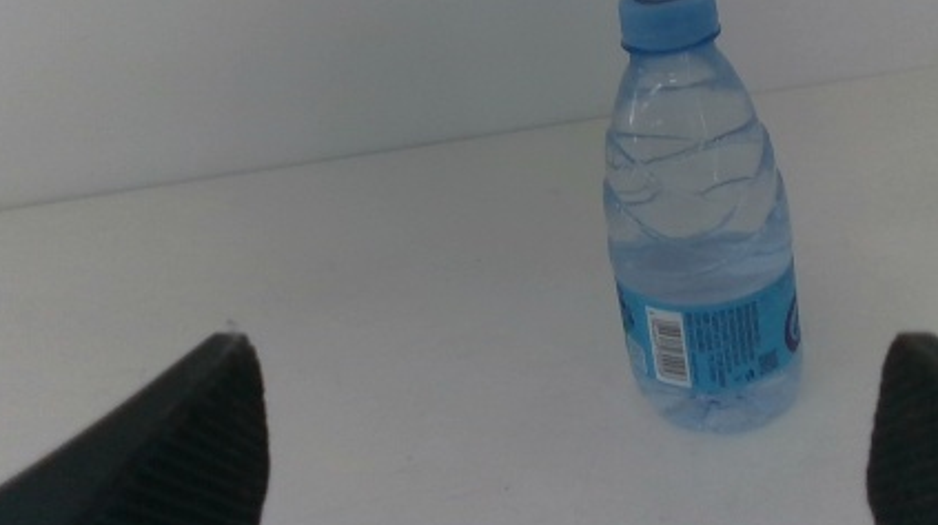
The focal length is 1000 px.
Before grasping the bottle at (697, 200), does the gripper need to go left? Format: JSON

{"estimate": false}

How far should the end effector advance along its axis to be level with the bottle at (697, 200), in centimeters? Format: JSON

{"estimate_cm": 20.3}

